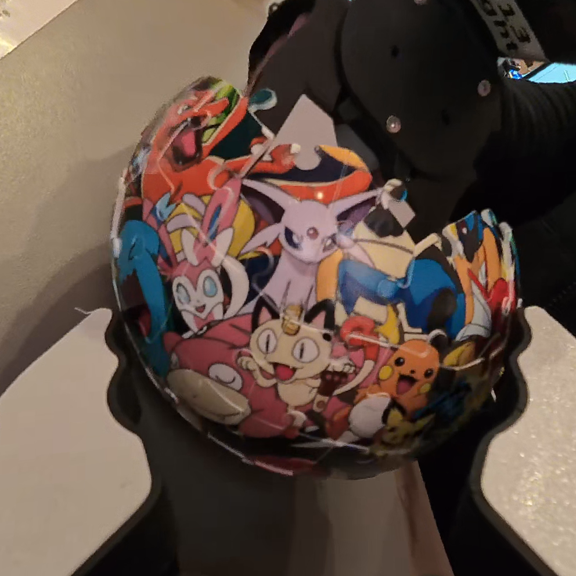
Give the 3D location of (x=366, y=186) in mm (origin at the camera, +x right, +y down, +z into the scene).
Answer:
(19, -22, 107)

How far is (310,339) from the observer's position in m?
0.106

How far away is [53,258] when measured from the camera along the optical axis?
6.33 inches

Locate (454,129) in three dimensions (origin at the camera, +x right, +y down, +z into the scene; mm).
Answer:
(65, -60, 182)

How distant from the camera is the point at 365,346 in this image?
10.6 centimetres

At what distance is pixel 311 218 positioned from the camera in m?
0.106

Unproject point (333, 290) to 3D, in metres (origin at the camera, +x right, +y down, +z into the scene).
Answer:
(0.011, 0.001, 0.105)

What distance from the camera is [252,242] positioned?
107mm

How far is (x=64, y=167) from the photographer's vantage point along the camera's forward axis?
0.182m

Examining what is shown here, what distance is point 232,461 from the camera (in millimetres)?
175

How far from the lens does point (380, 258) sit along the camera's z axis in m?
0.106

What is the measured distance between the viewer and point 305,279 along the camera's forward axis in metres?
0.105
